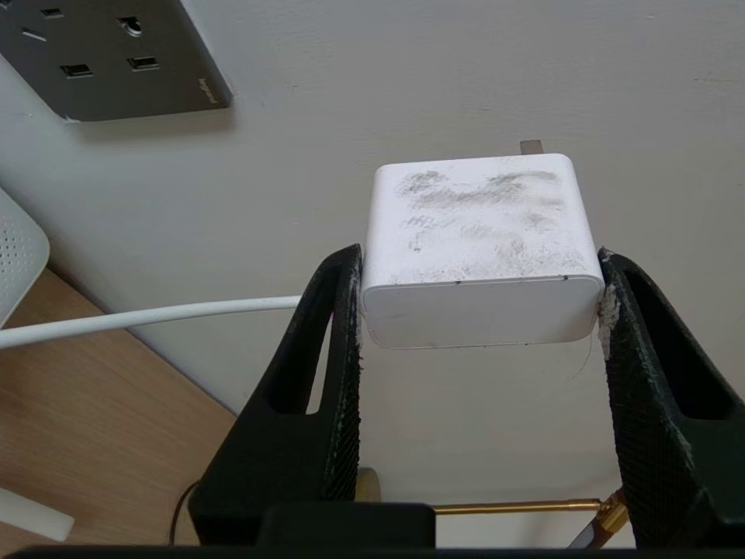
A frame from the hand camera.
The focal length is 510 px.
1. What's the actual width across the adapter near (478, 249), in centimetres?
5.5 centimetres
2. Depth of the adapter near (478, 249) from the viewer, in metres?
0.121 metres
